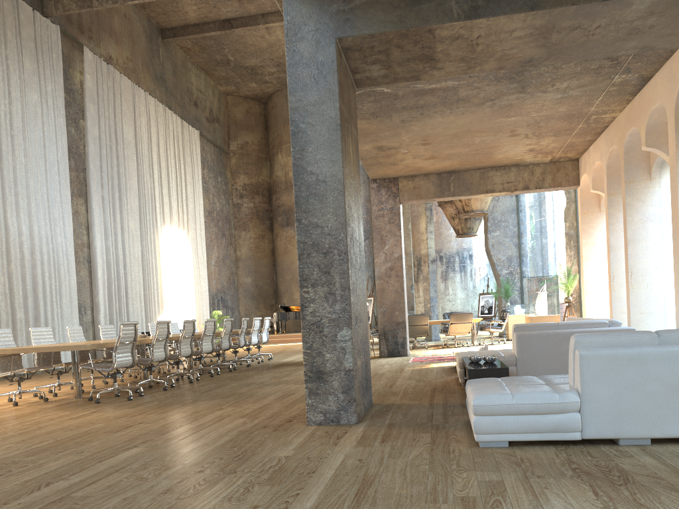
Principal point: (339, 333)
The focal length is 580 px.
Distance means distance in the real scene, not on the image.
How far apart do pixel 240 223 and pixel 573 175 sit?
721 inches

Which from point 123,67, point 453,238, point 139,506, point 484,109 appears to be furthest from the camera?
point 453,238

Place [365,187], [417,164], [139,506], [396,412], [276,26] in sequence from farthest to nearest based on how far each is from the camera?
1. [365,187]
2. [276,26]
3. [417,164]
4. [396,412]
5. [139,506]

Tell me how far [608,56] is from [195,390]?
6336 millimetres

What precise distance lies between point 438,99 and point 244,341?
648 centimetres

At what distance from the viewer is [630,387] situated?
3.69 meters

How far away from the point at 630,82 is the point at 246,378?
277 inches

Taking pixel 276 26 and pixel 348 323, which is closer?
pixel 348 323

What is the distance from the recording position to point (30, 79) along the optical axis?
13.6m

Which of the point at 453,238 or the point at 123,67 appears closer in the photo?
the point at 123,67

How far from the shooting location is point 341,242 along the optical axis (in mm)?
4948

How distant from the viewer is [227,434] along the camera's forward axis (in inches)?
191

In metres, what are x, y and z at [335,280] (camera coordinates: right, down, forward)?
(-0.04, -0.45, 4.97)

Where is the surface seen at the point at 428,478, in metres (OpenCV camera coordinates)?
(0.49, 0.80, 3.23)

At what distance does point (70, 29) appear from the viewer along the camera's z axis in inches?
612

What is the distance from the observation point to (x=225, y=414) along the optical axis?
5.91 m

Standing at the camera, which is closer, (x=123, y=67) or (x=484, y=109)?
(x=484, y=109)

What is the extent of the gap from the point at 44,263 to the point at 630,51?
42.0 ft

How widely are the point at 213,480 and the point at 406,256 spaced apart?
652 inches

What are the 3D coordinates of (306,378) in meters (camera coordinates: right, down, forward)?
(-0.29, 0.39, 5.04)

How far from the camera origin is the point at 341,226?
4941mm

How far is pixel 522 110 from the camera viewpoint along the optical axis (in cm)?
868

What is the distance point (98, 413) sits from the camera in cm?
652
